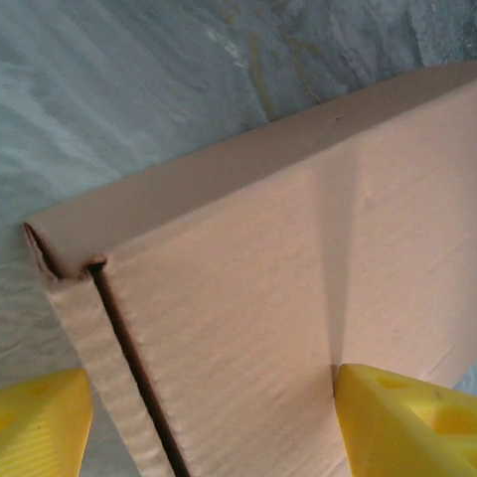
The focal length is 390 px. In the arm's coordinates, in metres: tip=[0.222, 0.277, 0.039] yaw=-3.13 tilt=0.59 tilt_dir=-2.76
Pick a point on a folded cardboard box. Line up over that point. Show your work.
Folded cardboard box: pixel (288, 279)
Spot straight below the gripper: (214, 385)
Offset right in the picture ~ 0.011 m
Offset up in the picture ~ 0.029 m
Picture right, in the arm's axes = (cos(yaw), sin(yaw)) = (cos(-3.13), sin(-3.13)) = (-1.000, -0.012)
Picture up, in the arm's axes = (-sin(yaw), cos(yaw)) = (0.012, -1.000)
Move = offset right * picture right + offset up * picture up = 0.011 * (-1.000, -0.012) + 0.029 * (0.012, -1.000) = (-0.011, -0.029) m
New position = tip + move = (0.222, 0.277) + (-0.011, -0.029) = (0.211, 0.248) m
Length of the move = sqrt((-0.011)**2 + (-0.029)**2) = 0.031 m
Already lined up (within 0.02 m)? 0.031 >= 0.02, so no
